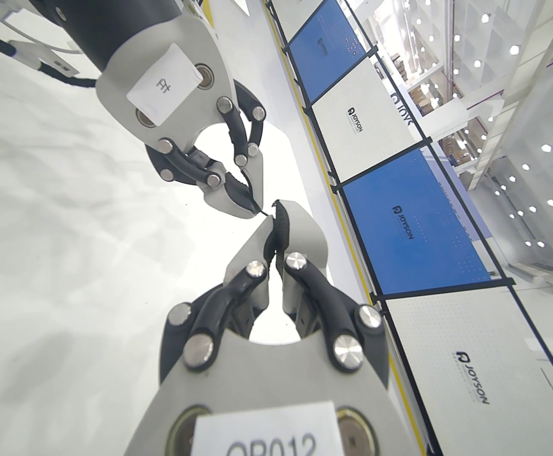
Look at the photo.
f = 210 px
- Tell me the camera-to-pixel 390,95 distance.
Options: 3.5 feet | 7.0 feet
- 7.0 feet
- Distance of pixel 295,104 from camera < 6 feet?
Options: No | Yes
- No
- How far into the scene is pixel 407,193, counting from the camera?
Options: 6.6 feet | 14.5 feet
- 6.6 feet
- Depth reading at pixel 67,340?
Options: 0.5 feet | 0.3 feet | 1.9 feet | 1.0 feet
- 0.5 feet
